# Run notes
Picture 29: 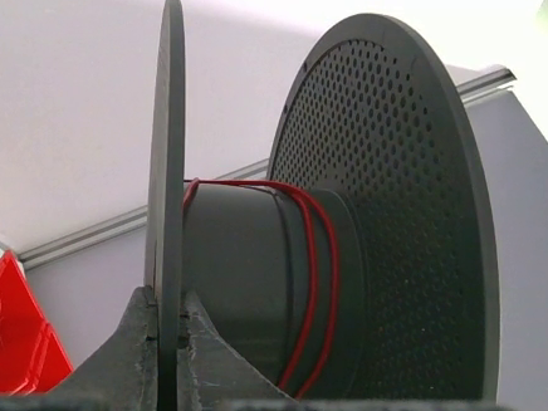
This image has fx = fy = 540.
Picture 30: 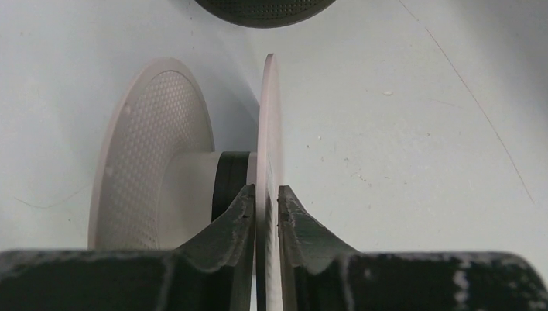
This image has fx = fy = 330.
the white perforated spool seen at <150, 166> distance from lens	17.6 centimetres
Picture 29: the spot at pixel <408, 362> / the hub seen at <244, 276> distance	5.1 centimetres
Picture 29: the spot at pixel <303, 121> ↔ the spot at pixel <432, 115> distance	8.4 centimetres
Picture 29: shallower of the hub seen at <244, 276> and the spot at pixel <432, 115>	the spot at pixel <432, 115>
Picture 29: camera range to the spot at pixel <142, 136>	79.8 centimetres
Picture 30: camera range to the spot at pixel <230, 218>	10.3 centimetres
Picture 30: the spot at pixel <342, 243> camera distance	8.4 centimetres
